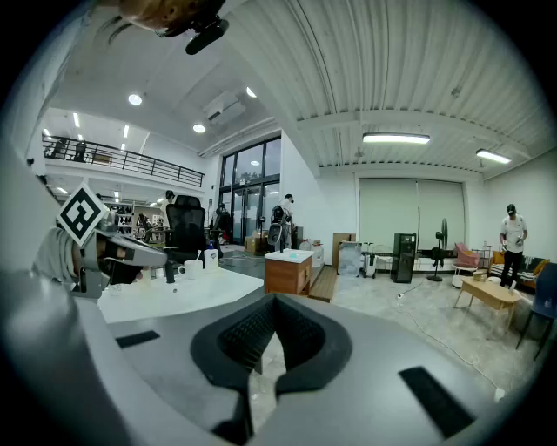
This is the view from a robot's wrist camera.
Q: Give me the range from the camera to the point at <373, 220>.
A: That's 3.056 metres.
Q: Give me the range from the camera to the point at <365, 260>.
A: That's 2.738 metres.
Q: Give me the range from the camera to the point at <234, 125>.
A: That's 4.782 metres.
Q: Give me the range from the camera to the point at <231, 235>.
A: That's 5.497 metres.
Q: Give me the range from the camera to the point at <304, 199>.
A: That's 3.884 metres.
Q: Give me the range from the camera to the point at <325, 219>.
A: That's 3.591 metres.
